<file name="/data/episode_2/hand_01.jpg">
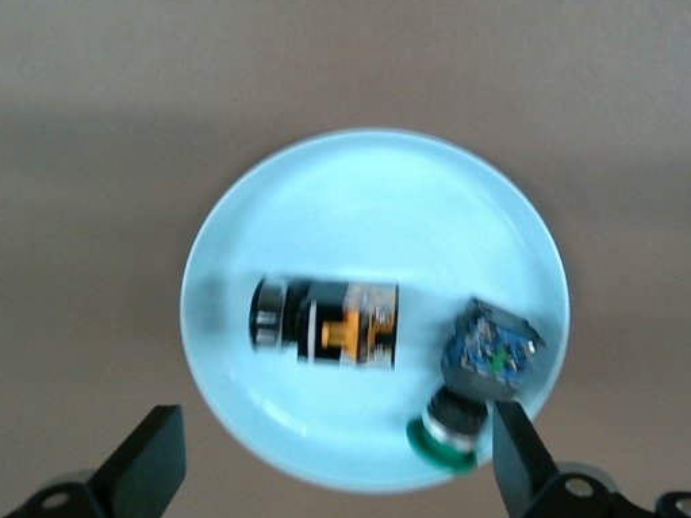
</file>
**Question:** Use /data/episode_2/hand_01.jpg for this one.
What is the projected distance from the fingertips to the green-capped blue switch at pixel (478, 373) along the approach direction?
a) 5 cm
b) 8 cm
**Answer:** b

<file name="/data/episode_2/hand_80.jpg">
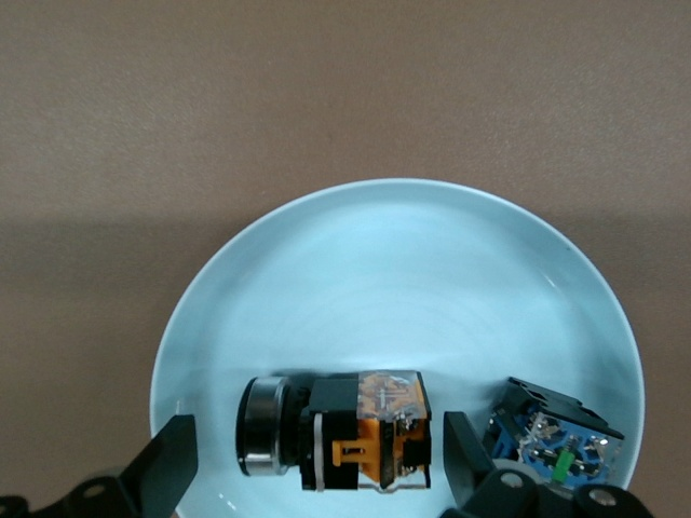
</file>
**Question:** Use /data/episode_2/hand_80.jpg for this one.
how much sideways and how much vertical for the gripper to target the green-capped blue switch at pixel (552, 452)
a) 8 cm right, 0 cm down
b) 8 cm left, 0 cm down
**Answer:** a

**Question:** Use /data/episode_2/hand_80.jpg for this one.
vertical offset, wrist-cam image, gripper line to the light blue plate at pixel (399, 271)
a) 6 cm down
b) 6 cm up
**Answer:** b

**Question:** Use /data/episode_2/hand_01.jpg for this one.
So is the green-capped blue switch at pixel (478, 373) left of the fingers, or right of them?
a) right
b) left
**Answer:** a

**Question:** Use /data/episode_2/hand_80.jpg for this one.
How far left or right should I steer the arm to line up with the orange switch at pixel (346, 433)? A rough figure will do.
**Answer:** 1 cm right

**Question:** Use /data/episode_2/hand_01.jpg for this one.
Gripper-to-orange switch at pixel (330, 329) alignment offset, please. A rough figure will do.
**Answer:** 1 cm left, 1 cm up

